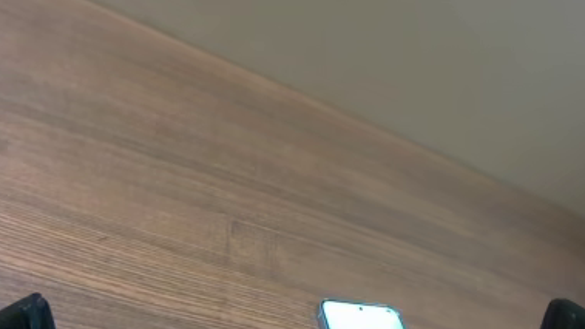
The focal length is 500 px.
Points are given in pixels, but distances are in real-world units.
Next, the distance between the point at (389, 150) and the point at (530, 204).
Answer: around 25.7 cm
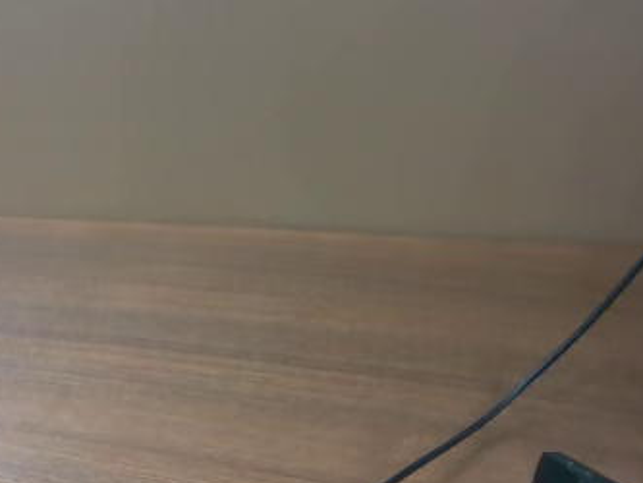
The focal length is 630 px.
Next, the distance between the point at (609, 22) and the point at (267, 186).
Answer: around 32.0 cm
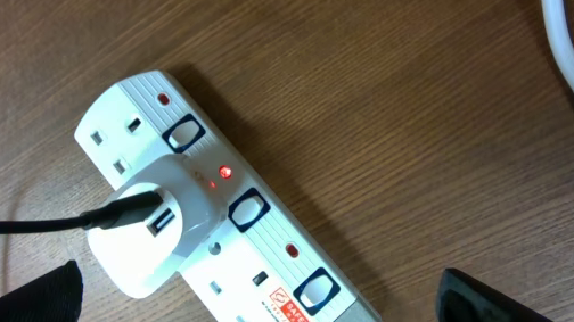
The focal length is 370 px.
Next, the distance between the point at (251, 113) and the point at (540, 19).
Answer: around 15.3 cm
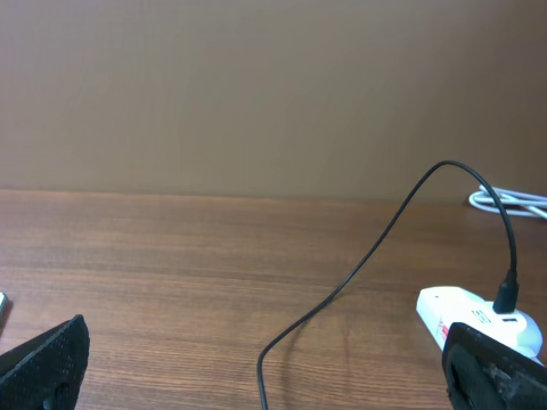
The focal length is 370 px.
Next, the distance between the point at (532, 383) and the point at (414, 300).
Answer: around 35.6 cm
